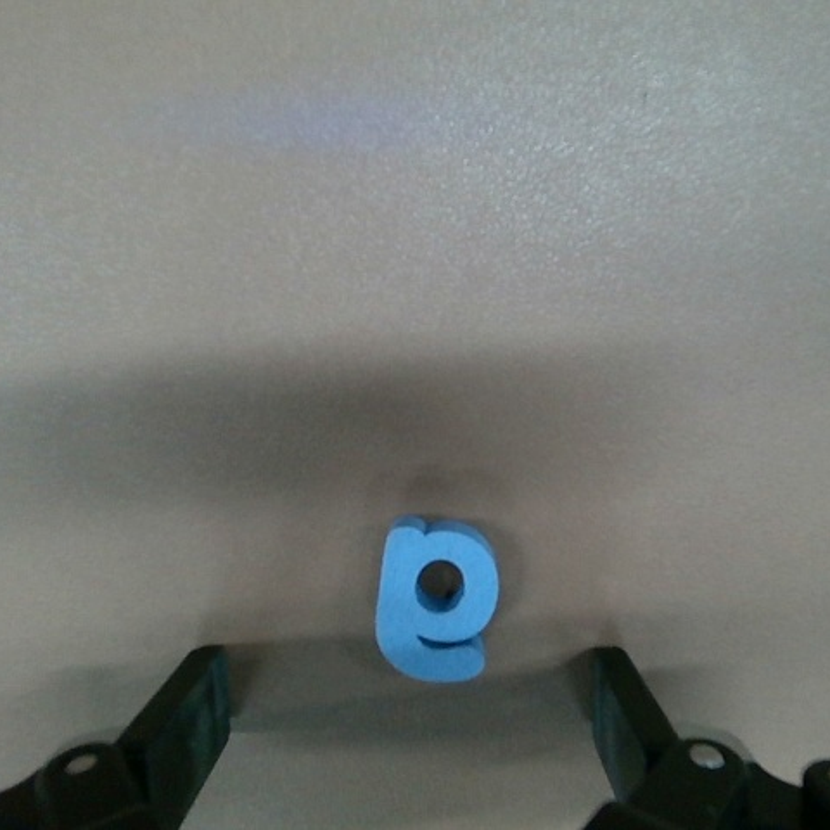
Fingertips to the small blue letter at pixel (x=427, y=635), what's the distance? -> 3.4 centimeters
